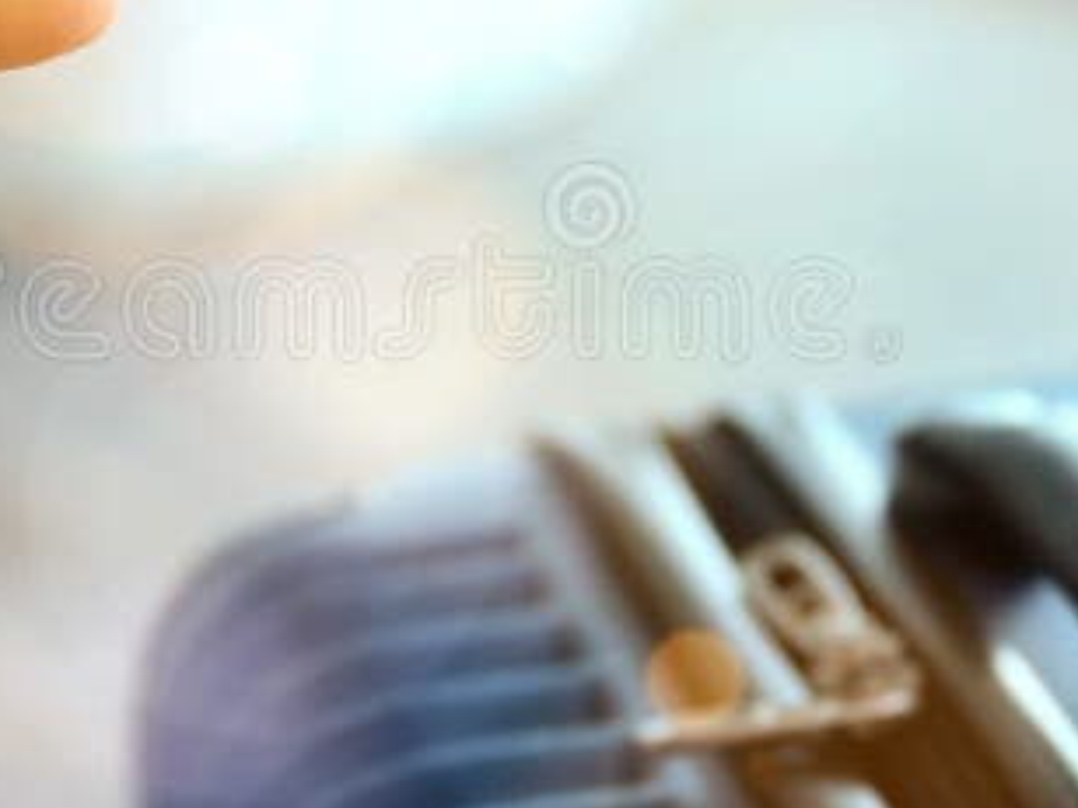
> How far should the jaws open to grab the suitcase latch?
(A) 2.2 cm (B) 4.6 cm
(B) 4.6 cm
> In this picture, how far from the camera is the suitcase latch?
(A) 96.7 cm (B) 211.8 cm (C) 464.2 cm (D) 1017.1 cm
(A) 96.7 cm
